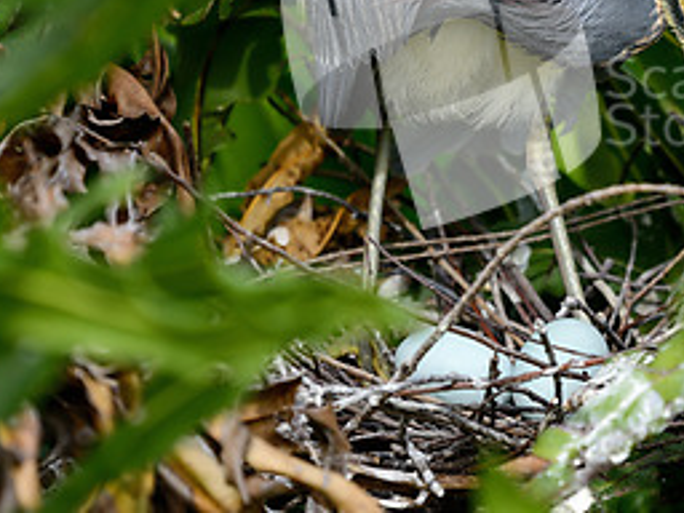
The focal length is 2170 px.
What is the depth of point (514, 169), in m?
0.96
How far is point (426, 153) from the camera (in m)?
0.92
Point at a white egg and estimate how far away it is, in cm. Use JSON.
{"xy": [450, 364], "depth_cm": 76.3}
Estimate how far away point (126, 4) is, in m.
0.45
